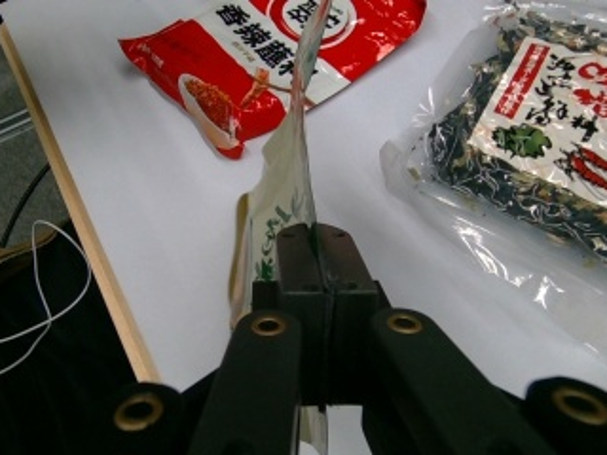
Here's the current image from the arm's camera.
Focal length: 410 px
the spot at (90, 207) z-depth (cm):
28.2
the spot at (175, 105) z-depth (cm):
31.9
the spot at (215, 241) z-depth (cm):
27.0
